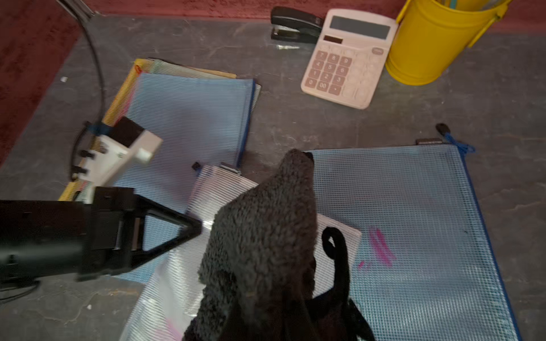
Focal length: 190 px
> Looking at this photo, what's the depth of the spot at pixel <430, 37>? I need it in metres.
0.256 metres.
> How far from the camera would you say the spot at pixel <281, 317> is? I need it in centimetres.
6.6 centimetres.
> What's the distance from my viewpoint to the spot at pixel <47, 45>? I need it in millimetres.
466 millimetres.
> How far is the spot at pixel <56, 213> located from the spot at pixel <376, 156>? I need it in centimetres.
37.4 centimetres.
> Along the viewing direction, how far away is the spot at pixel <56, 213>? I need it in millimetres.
159 millimetres.
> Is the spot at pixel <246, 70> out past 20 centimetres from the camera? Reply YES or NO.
YES.
